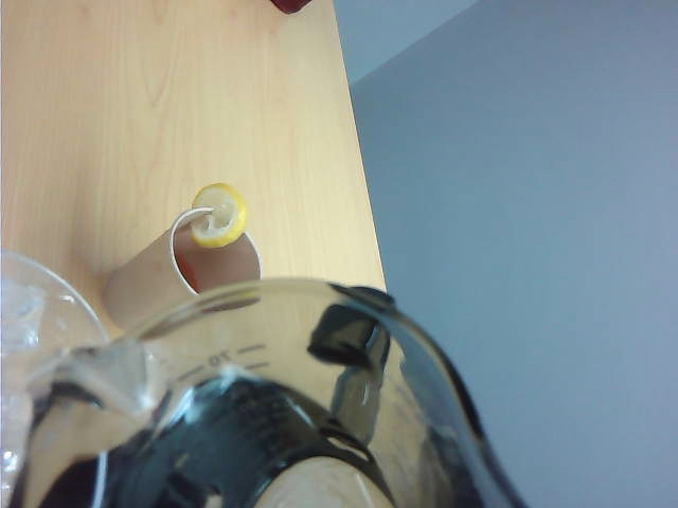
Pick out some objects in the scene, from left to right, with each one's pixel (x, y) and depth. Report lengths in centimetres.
paper cup: [172, 269]; 28.9 cm
lemon slice: [222, 227]; 32.8 cm

